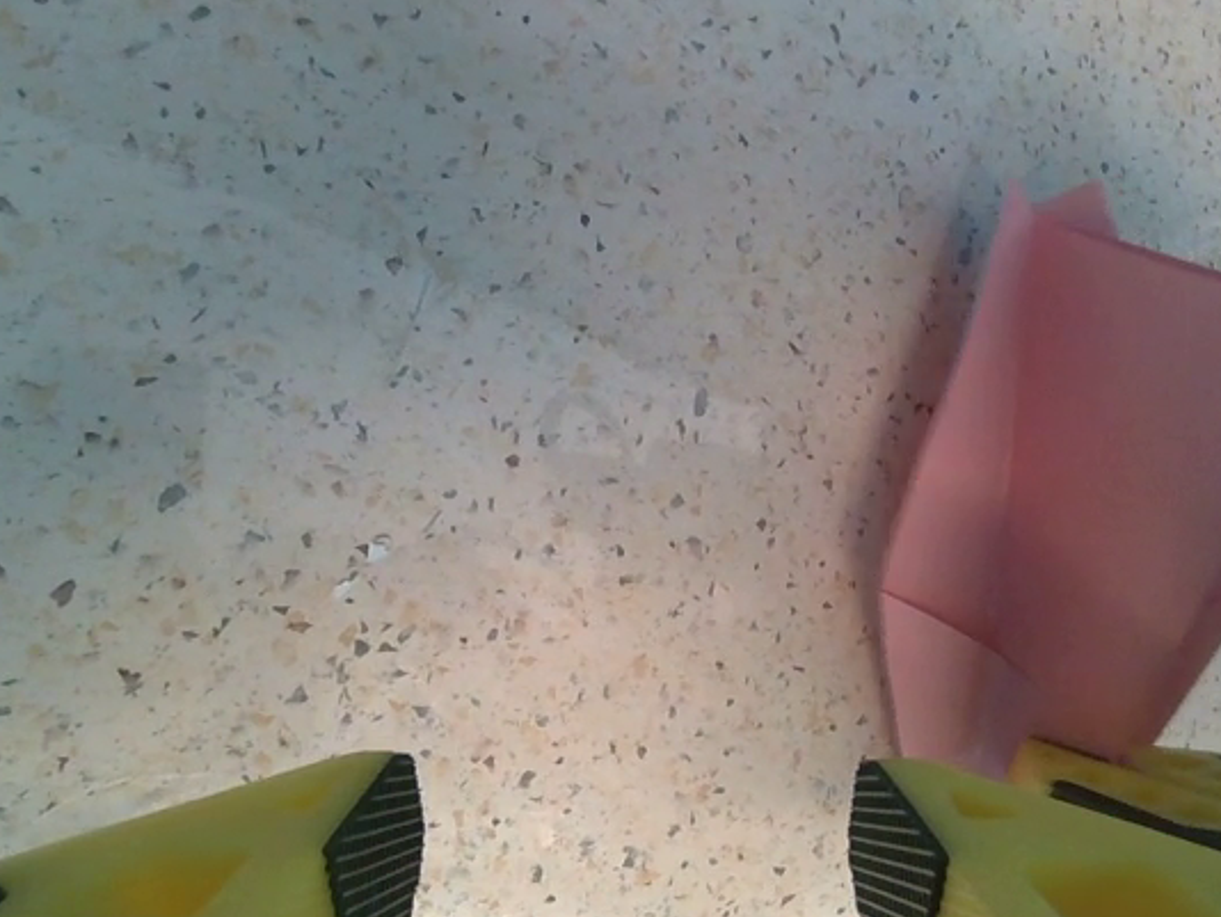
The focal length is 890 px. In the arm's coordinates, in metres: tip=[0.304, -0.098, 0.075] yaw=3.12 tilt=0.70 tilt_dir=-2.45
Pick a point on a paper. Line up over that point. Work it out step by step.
Paper: at (1068, 584)
Going straight down, the gripper lands at: (426, 661)
Error right in the image ≈ 0.140 m
Error up in the image ≈ 0.004 m
Image right, in the arm's axes = (cos(yaw), sin(yaw)) = (cos(3.12), sin(3.12)) = (-1.000, 0.022)
Image up, in the arm's axes = (-sin(yaw), cos(yaw)) = (-0.022, -1.000)
Move = error right × image right + error up × image up = 0.140 × (-1.000, 0.022) + 0.004 × (-0.022, -1.000) = (-0.140, -0.001) m
Target = tip + move = (0.304, -0.098) + (-0.140, -0.001) = (0.164, -0.099) m
Length of the move = √((-0.140)² + (-0.001)²) = 0.140 m
Already lined up (within 0.02 m)? 0.140 ≥ 0.02, so no
